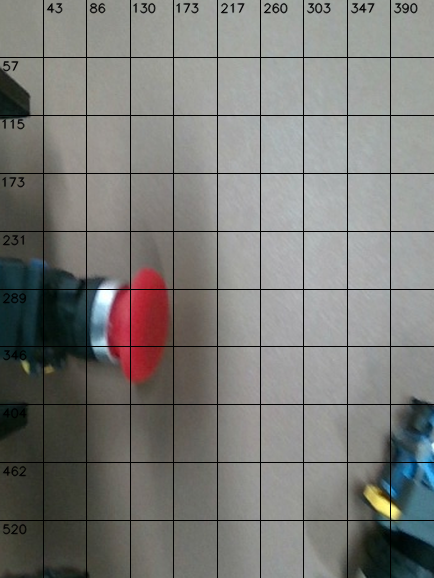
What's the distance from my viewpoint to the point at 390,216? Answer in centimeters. approx. 17 centimeters
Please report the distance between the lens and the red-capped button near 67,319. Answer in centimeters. approx. 16 centimeters
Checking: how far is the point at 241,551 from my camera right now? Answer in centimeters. approx. 17 centimeters
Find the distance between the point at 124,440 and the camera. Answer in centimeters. approx. 18 centimeters
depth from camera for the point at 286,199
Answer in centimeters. approx. 18 centimeters
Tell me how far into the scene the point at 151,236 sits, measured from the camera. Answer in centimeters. approx. 18 centimeters
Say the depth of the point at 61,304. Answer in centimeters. approx. 16 centimeters
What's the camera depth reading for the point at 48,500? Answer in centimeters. approx. 18 centimeters
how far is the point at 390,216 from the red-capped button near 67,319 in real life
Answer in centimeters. approx. 12 centimeters
